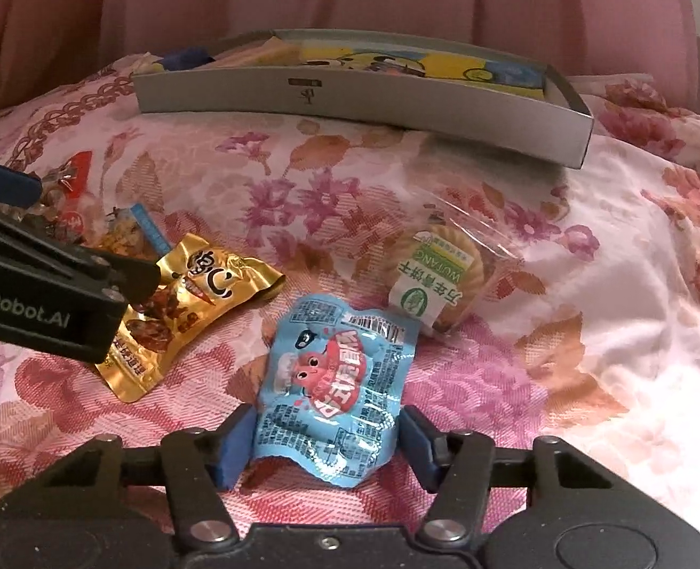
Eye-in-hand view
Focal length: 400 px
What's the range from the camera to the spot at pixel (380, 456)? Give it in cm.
12.3 centimeters
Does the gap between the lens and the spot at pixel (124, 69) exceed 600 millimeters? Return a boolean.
false
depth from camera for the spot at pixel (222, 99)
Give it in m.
0.265 meters
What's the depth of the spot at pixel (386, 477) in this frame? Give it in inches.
4.9 inches
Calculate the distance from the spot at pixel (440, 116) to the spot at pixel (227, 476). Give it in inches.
8.8 inches
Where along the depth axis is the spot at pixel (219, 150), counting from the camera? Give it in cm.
23.7 centimeters
